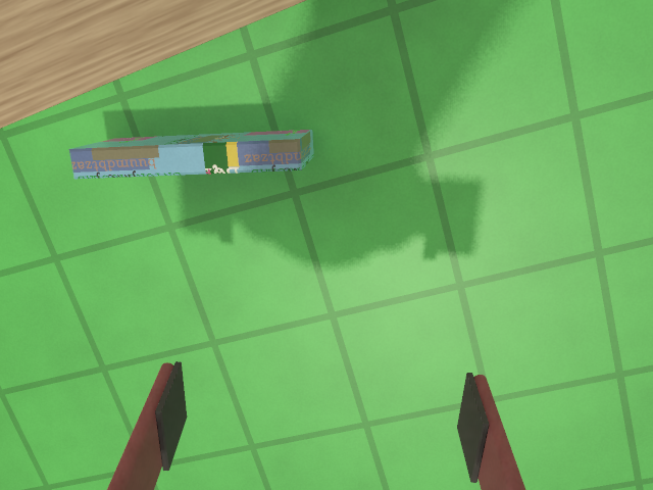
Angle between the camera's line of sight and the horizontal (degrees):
73°
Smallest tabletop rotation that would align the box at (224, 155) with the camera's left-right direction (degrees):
3°
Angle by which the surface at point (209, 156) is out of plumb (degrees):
90°
